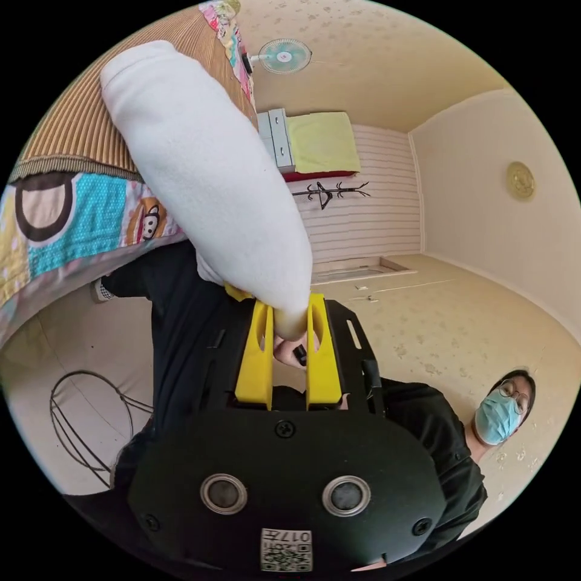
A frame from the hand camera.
Please tell me the depth of the surface at (350, 230) as seen from the camera.

Maybe 3.02 metres.

How far does the camera sit from the surface at (402, 330)?

It's about 1.05 metres away.

Distance of the surface at (371, 223) from the lens?

2.96 metres, roughly.

